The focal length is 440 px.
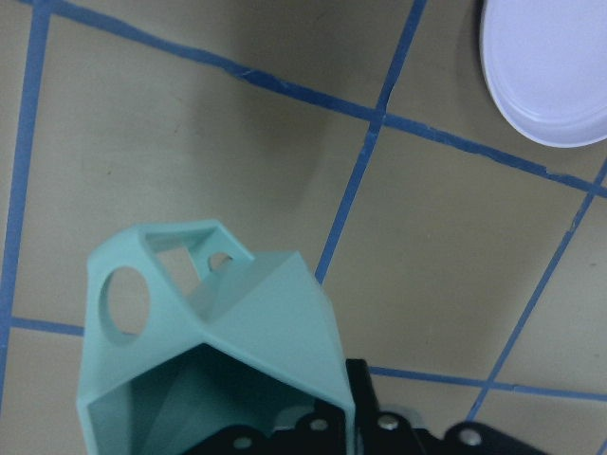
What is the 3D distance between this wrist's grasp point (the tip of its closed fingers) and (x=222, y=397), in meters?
0.055

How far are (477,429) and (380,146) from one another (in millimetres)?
270

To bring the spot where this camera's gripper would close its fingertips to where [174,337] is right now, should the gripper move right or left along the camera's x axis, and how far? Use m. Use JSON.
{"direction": "left", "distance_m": 0.048}

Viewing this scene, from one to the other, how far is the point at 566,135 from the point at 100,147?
1.200 ft

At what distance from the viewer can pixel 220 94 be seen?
0.321 meters

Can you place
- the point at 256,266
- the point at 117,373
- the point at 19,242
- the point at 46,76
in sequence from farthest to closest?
the point at 19,242 → the point at 46,76 → the point at 256,266 → the point at 117,373

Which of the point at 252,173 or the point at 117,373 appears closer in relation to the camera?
the point at 117,373

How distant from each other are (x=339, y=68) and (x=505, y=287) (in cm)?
25.5

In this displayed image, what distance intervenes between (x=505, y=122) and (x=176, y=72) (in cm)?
25.6

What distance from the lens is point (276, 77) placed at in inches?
12.64

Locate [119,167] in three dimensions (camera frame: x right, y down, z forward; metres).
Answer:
(-0.139, -0.047, 0.330)

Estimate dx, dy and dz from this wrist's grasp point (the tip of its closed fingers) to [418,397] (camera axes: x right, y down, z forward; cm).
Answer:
(10.2, 11.4, 28.6)

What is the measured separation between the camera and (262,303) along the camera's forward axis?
0.145 metres

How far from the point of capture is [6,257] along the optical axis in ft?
1.104

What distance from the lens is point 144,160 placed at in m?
0.330

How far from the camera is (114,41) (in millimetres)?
299

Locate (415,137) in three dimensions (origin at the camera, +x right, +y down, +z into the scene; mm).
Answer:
(87, -73, 350)

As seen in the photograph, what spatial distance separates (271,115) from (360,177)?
0.087 metres

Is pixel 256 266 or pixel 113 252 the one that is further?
pixel 256 266

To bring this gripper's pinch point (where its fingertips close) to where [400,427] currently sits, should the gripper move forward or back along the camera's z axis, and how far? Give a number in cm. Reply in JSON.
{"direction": "back", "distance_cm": 4.9}

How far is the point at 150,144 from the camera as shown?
12.86 inches

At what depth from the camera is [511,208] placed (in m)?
0.384

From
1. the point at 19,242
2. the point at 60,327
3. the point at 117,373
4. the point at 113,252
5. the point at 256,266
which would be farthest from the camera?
the point at 60,327

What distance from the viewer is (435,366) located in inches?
17.17

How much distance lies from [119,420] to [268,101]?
245 mm

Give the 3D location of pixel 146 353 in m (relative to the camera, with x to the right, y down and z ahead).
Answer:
(-0.045, 0.035, 0.124)

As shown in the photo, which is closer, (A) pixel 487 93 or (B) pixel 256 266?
(B) pixel 256 266
